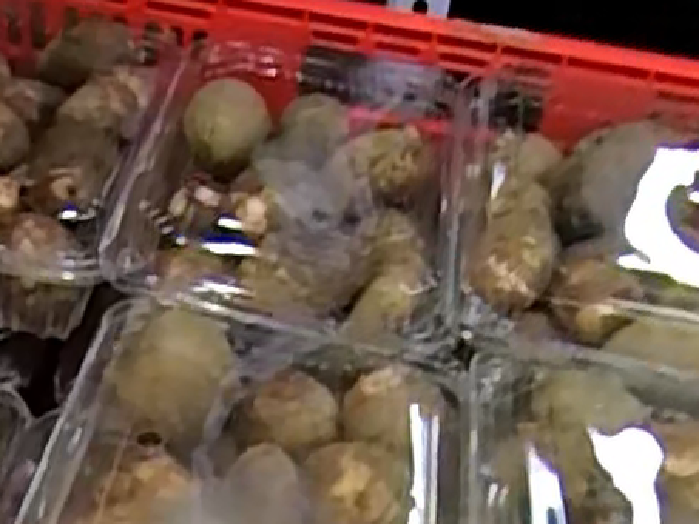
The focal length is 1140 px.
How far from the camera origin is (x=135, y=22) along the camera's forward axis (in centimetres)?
53.1

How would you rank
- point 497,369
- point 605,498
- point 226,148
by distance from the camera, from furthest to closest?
point 226,148 → point 497,369 → point 605,498

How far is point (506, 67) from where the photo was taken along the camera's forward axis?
0.50 meters

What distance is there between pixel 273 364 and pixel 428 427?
6.3 cm

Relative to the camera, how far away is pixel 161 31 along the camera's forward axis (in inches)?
20.48

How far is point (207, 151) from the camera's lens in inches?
17.98

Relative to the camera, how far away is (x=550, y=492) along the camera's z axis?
355mm

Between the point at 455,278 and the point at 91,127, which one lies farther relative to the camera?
the point at 91,127

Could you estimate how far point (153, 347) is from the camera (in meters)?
0.35

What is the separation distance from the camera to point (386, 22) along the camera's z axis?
1.654ft

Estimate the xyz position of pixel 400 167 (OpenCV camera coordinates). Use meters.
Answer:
(0.020, -0.038, 0.459)

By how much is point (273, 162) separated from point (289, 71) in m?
0.07

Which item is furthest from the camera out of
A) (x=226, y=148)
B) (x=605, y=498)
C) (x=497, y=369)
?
(x=226, y=148)

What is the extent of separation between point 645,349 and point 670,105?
14.7cm

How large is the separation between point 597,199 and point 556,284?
47mm

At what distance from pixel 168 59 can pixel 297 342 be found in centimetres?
16.7

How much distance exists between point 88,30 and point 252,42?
0.242 feet

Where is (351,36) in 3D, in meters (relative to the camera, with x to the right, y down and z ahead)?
(0.001, -0.100, 0.505)

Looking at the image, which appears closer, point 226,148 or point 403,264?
point 403,264

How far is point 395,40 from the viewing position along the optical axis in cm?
50.9

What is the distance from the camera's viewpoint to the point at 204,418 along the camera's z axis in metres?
0.36

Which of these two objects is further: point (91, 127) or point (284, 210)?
point (91, 127)

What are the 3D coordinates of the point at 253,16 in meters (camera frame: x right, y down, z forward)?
(-0.043, -0.110, 0.505)
